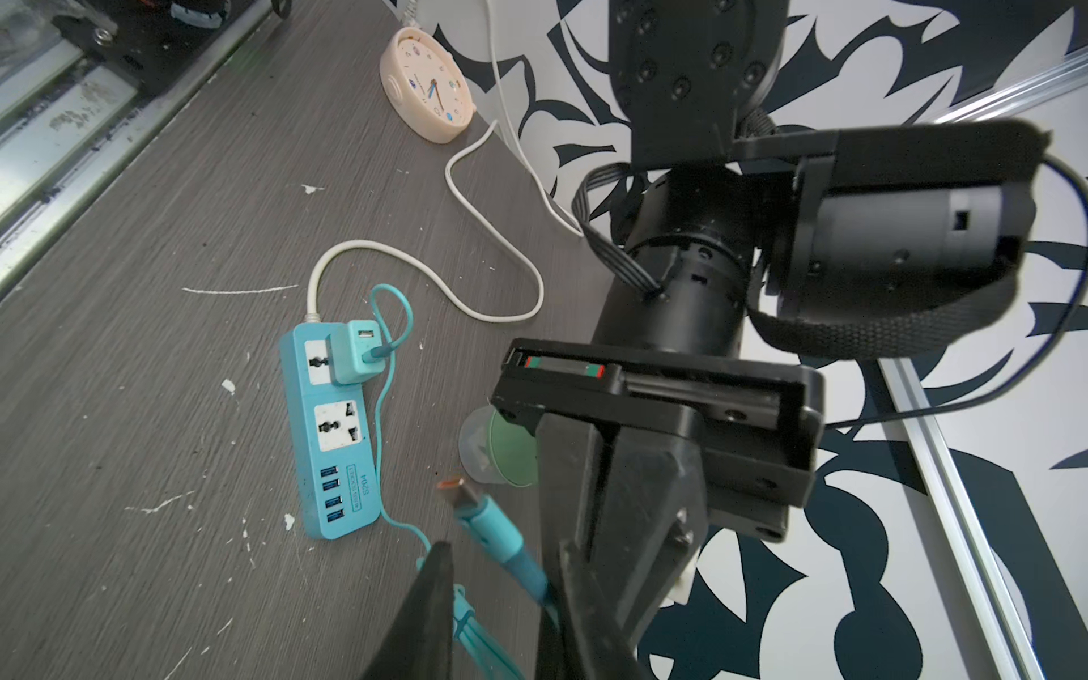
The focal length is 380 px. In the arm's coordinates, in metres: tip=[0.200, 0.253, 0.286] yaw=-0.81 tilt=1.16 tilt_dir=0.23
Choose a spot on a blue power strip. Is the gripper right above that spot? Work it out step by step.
Blue power strip: pixel (326, 409)
Going straight down, the gripper lands at: (217, 543)
Gap right in the picture ≈ 0.039 m
Gap up in the picture ≈ 0.091 m
Picture right, in the arm's axes = (cos(yaw), sin(yaw)) = (cos(-0.81), sin(-0.81)) = (0.689, -0.724)
Picture up, in the arm's axes = (-sin(yaw), cos(yaw)) = (0.724, 0.689)
Move = gap right · picture right + gap up · picture up = 0.039 · (0.689, -0.724) + 0.091 · (0.724, 0.689) = (0.093, 0.034) m
Goal = tip + move = (0.200, 0.253) + (0.093, 0.034) = (0.293, 0.287) m
Length of the move = √(0.093² + 0.034²) = 0.099 m
Lined up (within 0.02 m)? 0.099 ≥ 0.02, so no
